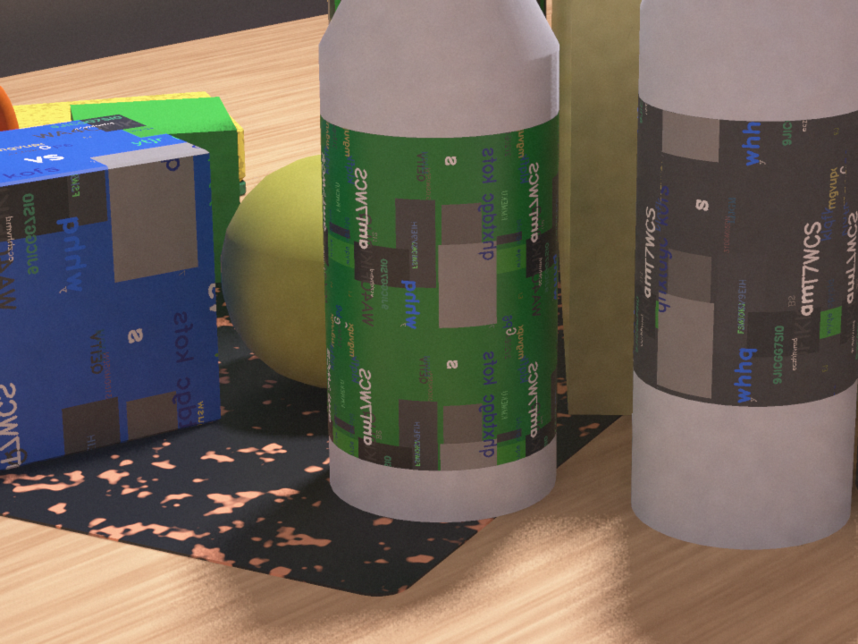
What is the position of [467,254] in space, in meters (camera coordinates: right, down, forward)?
(0.010, -0.018, 0.584)

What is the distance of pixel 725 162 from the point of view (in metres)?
0.559

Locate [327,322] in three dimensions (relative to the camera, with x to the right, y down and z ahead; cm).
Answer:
(-2.8, 0.0, 61.5)

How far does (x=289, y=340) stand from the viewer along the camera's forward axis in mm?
677

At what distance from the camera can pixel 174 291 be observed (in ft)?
2.169

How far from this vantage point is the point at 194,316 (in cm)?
66.7

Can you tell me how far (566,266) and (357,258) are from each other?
142 millimetres

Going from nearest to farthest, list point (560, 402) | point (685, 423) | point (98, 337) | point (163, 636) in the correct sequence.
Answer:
point (163, 636)
point (685, 423)
point (98, 337)
point (560, 402)

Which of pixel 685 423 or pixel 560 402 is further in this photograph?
pixel 560 402

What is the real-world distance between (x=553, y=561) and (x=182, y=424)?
0.471 ft

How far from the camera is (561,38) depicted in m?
0.801

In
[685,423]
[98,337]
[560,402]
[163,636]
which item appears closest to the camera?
[163,636]

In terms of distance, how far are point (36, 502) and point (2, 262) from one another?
0.068m

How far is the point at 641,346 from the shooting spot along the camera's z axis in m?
0.595

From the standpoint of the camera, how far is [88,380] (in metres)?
0.653

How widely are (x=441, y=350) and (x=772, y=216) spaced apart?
0.094 metres

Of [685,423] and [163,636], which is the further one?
[685,423]

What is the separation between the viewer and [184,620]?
55.3 cm

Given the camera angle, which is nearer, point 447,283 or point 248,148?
point 447,283

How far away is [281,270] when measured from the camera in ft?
2.201

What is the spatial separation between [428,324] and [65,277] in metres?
0.116

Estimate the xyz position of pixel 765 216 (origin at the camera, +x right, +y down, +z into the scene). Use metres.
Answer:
(0.084, -0.026, 0.561)

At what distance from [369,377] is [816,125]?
0.136 meters
